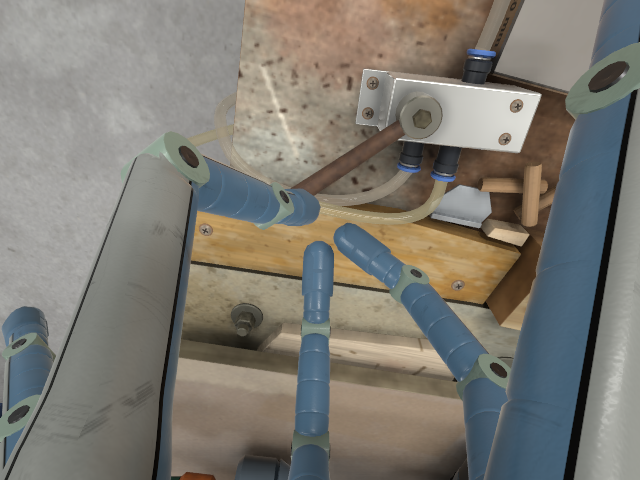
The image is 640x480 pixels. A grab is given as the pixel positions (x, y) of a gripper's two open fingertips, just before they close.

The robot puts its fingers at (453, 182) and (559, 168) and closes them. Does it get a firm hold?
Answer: Yes

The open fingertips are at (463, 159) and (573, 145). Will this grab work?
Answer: No

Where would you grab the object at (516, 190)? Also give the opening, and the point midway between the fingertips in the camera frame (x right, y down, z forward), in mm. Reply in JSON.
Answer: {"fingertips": [[491, 204], [541, 188]], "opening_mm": 34, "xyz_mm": [138, -30, 257]}

